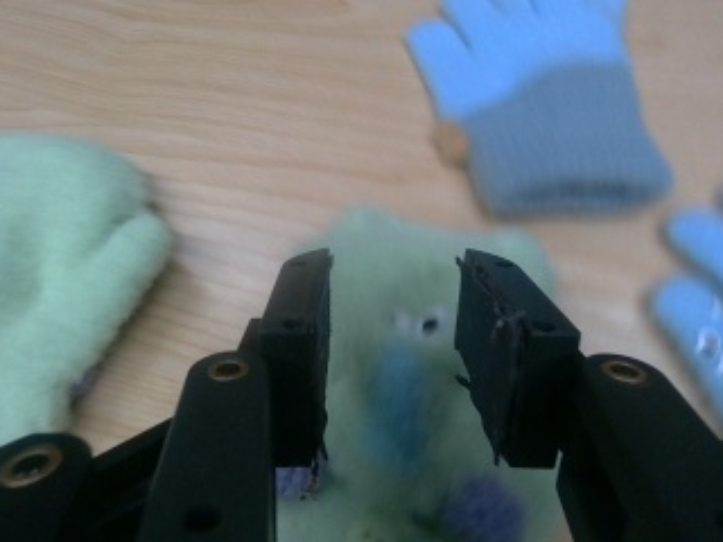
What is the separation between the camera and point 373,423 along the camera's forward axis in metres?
0.132

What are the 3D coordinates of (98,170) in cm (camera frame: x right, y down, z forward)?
(-7.9, -3.0, 14.5)

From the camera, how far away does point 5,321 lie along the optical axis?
13.0 cm

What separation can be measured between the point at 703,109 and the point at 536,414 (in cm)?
16.9

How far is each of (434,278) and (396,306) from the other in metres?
0.015

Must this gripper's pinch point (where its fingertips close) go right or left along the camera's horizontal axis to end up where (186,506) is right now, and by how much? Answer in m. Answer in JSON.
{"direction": "left", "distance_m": 0.023}

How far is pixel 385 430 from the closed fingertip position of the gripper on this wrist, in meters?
0.040

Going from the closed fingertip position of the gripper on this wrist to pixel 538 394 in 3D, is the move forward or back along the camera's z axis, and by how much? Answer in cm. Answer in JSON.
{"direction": "back", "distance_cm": 3.8}

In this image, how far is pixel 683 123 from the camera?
0.181 m

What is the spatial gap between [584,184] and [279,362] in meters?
0.114

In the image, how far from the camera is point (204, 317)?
0.149m

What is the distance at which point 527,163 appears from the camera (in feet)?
0.500

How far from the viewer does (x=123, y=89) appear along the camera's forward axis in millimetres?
201

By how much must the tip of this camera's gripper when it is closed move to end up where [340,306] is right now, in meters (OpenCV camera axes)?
(-0.012, 0.004, 0.037)

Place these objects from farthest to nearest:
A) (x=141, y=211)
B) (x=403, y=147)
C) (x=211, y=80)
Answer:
(x=211, y=80) → (x=403, y=147) → (x=141, y=211)

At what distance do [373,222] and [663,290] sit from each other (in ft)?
0.288

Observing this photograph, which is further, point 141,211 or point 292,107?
point 292,107

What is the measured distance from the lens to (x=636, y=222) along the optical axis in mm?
161

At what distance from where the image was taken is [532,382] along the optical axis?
0.074m

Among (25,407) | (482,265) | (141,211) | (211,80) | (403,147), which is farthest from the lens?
(211,80)

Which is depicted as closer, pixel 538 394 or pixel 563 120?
pixel 538 394

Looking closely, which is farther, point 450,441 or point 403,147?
point 403,147

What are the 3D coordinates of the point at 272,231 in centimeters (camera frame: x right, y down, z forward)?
(-3.0, -1.3, 16.4)

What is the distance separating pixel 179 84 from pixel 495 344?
0.585ft

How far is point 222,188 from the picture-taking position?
17.3cm

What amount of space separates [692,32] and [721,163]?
7.2 centimetres

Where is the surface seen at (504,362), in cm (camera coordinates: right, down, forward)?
(2.2, 1.4, 7.7)
